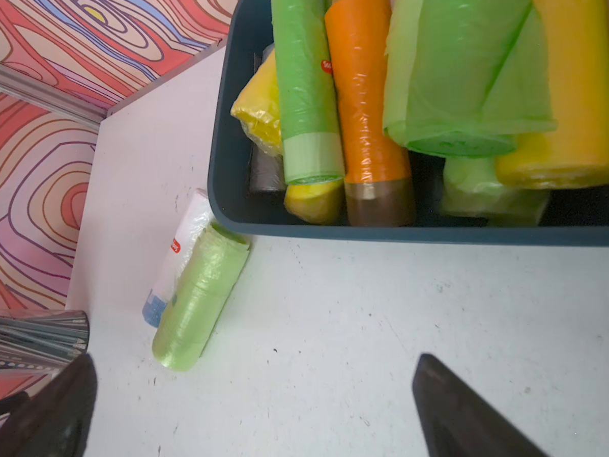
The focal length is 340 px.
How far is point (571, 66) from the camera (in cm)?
15.0
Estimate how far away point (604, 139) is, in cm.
14.4
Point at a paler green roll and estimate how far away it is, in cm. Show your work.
Position in the image: (218, 260)
Endpoints: (176, 288), (221, 309)
Size in the image = sqrt((221 - 176)^2 + (309 - 288)^2) = 50 px
Real size: about 5.0 cm
Distance = focal length * real size / size in the image = 340 * 5.0 / 50 = 34.0 cm
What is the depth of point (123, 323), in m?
0.48
